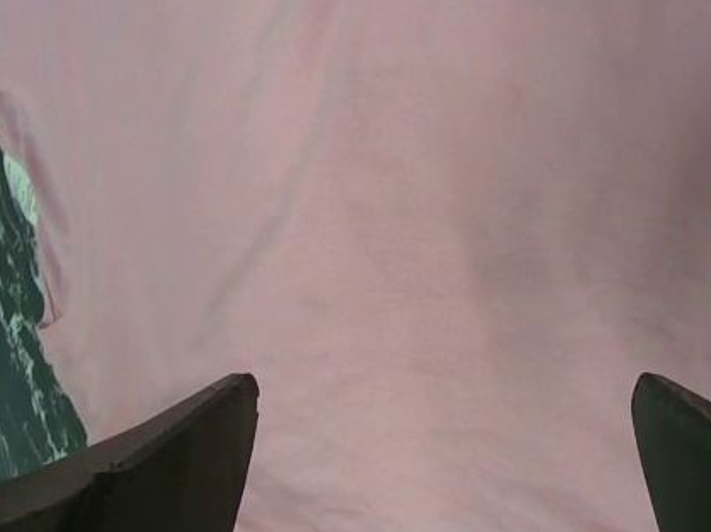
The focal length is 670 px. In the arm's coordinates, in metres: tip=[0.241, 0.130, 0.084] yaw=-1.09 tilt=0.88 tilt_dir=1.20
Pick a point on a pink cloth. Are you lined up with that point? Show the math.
Pink cloth: at (449, 162)
Where the gripper would land if it went straight down: (586, 323)
Offset right in the picture ~ -0.050 m
Offset up in the picture ~ 0.046 m
Picture right, in the arm's axes = (cos(yaw), sin(yaw)) = (cos(-1.09), sin(-1.09)) = (0.462, -0.887)
Picture up, in the arm's axes = (-sin(yaw), cos(yaw)) = (0.887, 0.462)
Move = offset right * picture right + offset up * picture up = -0.050 * (0.462, -0.887) + 0.046 * (0.887, 0.462) = (0.018, 0.066) m
New position = tip + move = (0.241, 0.130) + (0.018, 0.066) = (0.259, 0.196) m
Length of the move = sqrt(0.018**2 + 0.066**2) = 0.068 m
Lined up (within 0.02 m)? 0.068 >= 0.02, so no
